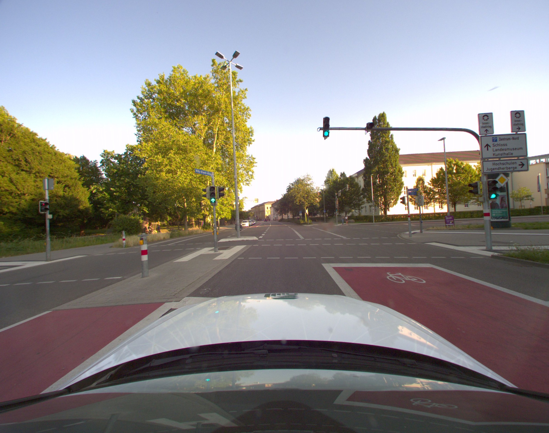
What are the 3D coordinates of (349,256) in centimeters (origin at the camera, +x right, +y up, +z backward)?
(281, -159, -808)

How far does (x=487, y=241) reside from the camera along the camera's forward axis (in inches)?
414

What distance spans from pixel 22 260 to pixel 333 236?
19.4 m

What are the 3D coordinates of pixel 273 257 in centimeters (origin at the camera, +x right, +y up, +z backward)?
(-19, -164, -812)

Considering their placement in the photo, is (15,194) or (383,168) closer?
(15,194)

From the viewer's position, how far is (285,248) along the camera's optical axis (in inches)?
408

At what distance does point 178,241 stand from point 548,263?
20974 mm

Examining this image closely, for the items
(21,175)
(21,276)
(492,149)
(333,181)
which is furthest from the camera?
(333,181)

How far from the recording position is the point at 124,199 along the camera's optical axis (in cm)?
4092

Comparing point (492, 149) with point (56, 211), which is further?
point (56, 211)

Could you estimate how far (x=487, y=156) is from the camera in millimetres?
8719

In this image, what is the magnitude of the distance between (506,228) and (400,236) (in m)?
8.42

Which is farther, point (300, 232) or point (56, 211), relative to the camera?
point (56, 211)

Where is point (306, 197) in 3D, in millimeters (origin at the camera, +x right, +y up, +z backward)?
(6020, 3716, -43488)

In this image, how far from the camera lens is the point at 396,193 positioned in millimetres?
41628

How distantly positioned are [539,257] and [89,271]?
49.9 ft

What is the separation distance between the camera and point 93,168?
4608cm

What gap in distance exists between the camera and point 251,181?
42418 millimetres

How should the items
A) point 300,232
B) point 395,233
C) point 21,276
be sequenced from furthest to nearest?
point 300,232 → point 395,233 → point 21,276

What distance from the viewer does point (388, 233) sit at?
1875 centimetres

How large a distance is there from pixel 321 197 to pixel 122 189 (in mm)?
39823

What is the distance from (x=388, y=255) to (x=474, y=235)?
31.9 ft

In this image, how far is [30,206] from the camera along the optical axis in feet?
78.9
